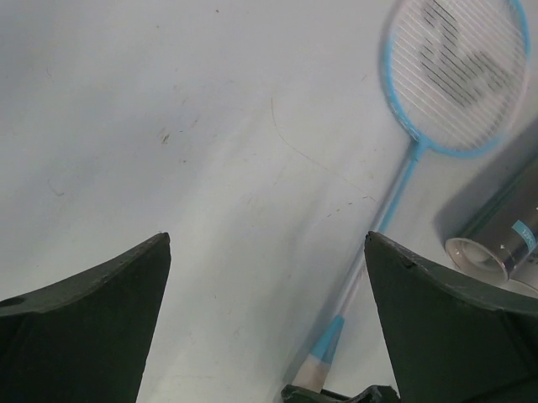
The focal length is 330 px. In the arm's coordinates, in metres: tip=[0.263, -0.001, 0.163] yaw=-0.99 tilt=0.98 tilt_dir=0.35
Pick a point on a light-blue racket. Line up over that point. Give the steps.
Light-blue racket: at (456, 54)
Spot straight below the gripper: (214, 228)
Error right in the image ≈ 0.290 m
Error up in the image ≈ 0.205 m
Image right, in the arm's axes = (cos(yaw), sin(yaw)) = (cos(-0.99), sin(-0.99)) = (0.549, -0.836)
Image up, in the arm's axes = (-sin(yaw), cos(yaw)) = (0.836, 0.549)
Move = error right × image right + error up × image up = 0.290 × (0.549, -0.836) + 0.205 × (0.836, 0.549) = (0.331, -0.130) m
Goal = tip + move = (0.263, -0.001) + (0.331, -0.130) = (0.594, -0.131) m
Length of the move = √(0.331² + (-0.130)²) = 0.356 m
Lined up already (within 0.02 m)? 0.356 ≥ 0.02, so no
